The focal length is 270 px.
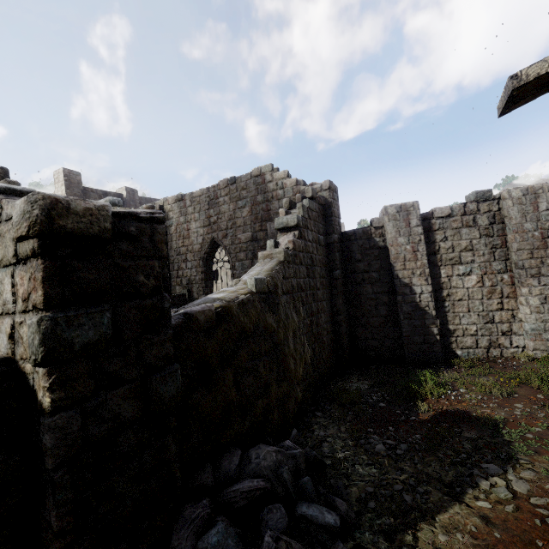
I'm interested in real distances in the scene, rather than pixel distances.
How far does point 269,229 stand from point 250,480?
32.3 feet

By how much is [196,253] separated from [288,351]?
941 centimetres

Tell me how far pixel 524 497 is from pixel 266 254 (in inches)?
260

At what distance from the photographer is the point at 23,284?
7.87ft

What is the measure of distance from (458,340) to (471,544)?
8.94 metres

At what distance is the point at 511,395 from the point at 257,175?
38.7 ft

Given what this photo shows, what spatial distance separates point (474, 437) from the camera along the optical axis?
5.59 metres

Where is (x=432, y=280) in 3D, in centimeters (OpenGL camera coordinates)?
(639, -23, -1109)

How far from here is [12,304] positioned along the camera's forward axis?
2.49 m

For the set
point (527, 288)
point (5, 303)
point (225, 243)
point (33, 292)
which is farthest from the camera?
point (225, 243)

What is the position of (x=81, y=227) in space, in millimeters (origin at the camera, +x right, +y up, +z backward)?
(-1798, 434, -2551)

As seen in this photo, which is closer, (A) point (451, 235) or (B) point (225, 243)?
(A) point (451, 235)

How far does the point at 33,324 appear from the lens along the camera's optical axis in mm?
2252

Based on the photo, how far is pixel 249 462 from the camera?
14.2 feet

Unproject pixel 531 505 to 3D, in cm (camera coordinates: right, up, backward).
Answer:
(362, -326, -387)

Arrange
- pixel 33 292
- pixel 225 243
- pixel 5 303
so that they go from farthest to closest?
1. pixel 225 243
2. pixel 5 303
3. pixel 33 292

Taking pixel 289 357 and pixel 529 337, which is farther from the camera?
pixel 529 337

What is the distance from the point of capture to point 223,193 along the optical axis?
13727 mm

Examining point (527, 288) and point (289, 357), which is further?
point (527, 288)

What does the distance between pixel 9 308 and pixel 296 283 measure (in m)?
6.36

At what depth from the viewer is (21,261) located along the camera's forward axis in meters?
2.42

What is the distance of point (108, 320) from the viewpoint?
8.86 ft

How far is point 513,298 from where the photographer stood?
10.4 m
